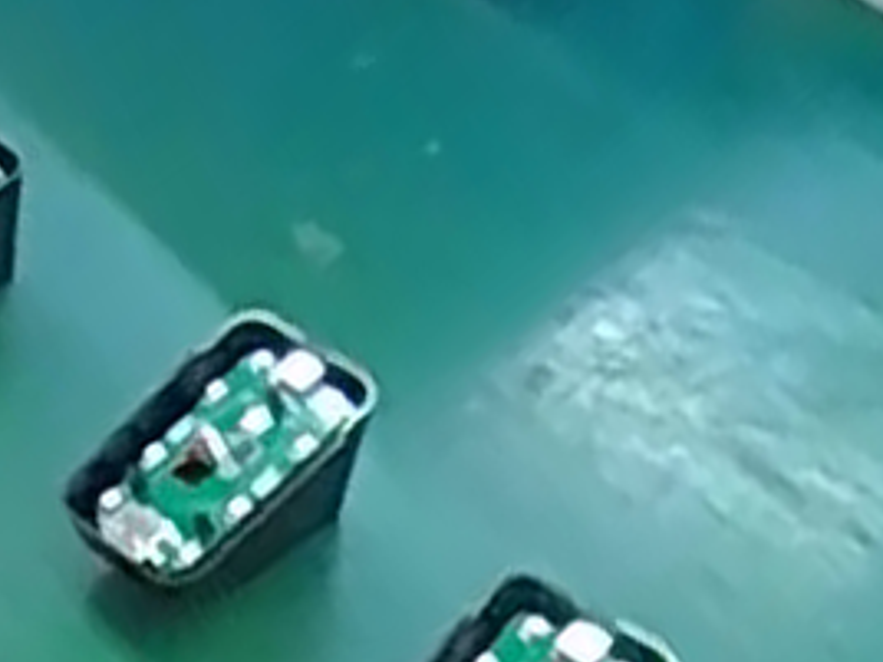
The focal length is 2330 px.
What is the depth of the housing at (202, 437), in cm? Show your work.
Edges: (347, 360), (127, 580)
True size ≈ 7.2 cm
Size in the image = √((347 - 127)² + (580 - 360)²) = 311 px
Depth = focal length × true size / size in the image = 2330 × 7.2 / 311 = 53.9 cm
